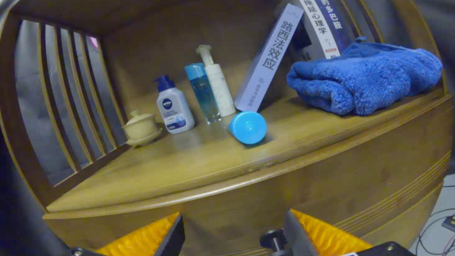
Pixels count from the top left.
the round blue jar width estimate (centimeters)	3.6
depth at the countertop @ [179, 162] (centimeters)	21.3
